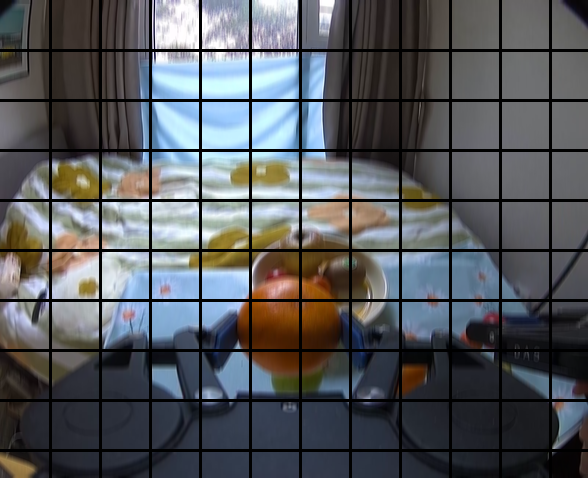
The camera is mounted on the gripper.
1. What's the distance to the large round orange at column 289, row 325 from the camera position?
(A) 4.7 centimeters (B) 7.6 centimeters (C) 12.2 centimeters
(C)
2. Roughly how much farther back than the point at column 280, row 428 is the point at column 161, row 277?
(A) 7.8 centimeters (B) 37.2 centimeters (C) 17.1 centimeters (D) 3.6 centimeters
(B)
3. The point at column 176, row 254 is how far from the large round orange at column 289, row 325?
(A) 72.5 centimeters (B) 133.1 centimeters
(A)
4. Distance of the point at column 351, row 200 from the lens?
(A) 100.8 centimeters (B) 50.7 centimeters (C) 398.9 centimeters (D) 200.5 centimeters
(A)
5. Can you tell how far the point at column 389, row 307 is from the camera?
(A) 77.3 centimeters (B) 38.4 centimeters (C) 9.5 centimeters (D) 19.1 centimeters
(B)
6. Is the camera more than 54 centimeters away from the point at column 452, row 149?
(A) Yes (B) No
(A)
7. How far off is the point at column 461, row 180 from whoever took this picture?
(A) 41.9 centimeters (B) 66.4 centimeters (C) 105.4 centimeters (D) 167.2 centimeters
(C)
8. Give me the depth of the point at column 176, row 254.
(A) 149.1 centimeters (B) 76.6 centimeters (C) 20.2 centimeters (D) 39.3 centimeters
(B)
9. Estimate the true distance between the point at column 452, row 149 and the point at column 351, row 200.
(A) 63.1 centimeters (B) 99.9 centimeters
(A)
